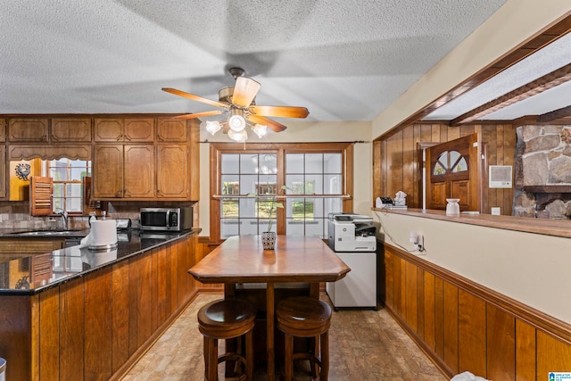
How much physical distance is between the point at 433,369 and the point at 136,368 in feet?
7.75

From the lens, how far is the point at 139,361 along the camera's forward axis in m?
2.16

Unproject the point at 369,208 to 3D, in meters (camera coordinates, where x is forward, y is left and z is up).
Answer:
(3.74, -1.22, -0.26)

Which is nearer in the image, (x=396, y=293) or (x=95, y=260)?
(x=95, y=260)

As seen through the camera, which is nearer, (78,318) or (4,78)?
(78,318)

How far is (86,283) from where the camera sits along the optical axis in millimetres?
1636

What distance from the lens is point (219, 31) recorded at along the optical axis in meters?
1.66

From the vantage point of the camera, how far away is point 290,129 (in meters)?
3.73

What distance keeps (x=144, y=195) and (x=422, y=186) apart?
3.77 meters

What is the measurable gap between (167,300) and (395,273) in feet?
8.24

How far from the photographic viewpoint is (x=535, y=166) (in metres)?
3.31

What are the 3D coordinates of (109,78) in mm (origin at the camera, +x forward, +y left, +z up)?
(2361, 1606, 1017)

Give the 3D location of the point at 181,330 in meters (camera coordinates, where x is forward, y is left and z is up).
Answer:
(2.67, 1.07, -1.44)

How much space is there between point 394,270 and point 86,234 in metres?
3.67

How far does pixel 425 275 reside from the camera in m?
2.30

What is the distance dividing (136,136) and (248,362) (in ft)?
9.83

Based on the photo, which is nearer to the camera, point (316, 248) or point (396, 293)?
point (316, 248)

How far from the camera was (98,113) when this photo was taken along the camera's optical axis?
3.36m

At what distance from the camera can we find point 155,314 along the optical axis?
2.50m

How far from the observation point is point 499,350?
4.91ft

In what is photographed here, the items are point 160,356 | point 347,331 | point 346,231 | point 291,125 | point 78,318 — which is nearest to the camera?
point 78,318

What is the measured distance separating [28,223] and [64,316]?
3.14 meters

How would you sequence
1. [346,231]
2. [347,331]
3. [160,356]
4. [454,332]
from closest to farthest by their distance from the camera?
[454,332] → [160,356] → [347,331] → [346,231]
